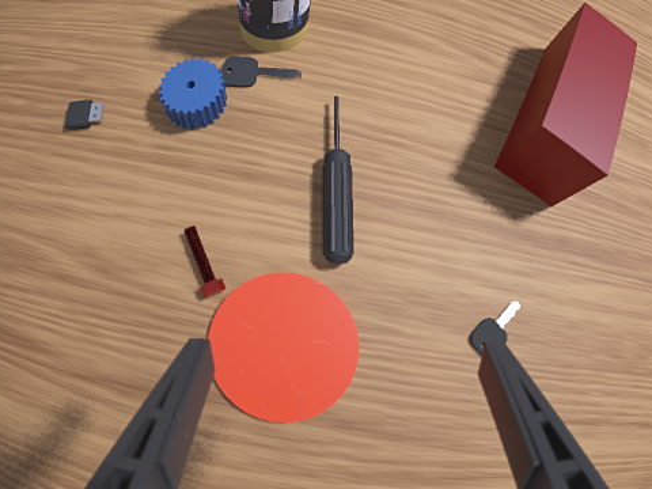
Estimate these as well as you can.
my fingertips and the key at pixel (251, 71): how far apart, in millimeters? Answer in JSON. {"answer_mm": 242}
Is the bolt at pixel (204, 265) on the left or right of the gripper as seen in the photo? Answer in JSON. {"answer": "left"}
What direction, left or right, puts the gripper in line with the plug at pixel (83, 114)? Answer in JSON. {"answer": "left"}
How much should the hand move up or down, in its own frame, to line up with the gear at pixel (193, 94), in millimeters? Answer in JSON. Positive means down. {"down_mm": -51}
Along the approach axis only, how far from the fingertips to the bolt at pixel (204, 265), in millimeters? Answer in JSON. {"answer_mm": 133}
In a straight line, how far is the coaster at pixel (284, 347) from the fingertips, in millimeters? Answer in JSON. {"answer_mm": 147}
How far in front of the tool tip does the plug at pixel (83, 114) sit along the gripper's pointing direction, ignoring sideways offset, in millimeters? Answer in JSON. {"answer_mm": 187}
